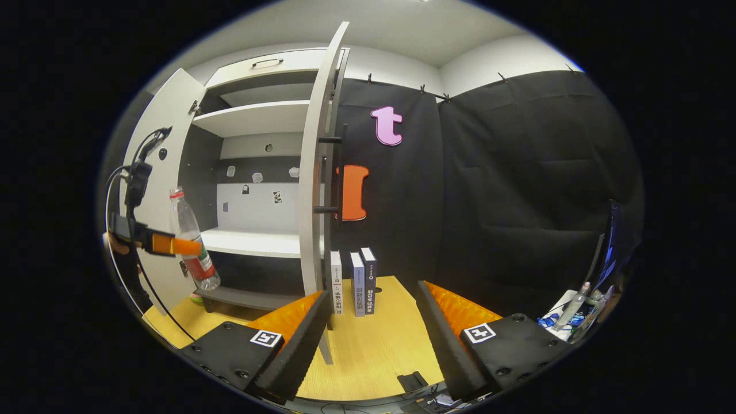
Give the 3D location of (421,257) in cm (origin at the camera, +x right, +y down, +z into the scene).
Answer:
(33.1, 32.8, 109.3)

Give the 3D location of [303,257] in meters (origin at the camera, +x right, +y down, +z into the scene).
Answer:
(-0.076, 0.062, 0.200)

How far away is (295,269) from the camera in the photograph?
2.480ft

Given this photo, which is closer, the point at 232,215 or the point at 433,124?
the point at 232,215

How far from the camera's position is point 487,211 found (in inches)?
34.11

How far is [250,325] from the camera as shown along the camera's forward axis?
0.072 metres

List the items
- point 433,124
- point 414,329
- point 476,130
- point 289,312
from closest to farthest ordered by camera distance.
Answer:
point 289,312, point 414,329, point 476,130, point 433,124

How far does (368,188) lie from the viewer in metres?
0.998

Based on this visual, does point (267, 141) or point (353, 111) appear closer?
point (267, 141)

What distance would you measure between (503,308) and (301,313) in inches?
45.97

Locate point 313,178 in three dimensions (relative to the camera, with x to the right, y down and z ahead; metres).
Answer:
(-0.062, -0.042, 0.197)

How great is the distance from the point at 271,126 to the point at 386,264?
3.290ft

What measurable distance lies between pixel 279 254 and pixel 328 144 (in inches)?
14.05

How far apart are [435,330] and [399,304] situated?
77.3cm

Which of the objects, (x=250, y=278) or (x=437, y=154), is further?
(x=437, y=154)

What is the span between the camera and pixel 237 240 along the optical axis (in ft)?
1.627

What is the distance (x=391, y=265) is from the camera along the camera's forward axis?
1.050 meters

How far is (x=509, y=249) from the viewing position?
74.3 cm

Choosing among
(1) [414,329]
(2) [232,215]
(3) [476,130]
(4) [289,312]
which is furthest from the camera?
(3) [476,130]

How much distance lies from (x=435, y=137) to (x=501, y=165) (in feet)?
1.639

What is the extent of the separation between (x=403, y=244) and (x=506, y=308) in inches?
31.90

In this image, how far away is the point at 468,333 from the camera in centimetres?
5.9

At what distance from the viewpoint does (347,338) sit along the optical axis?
0.492 metres
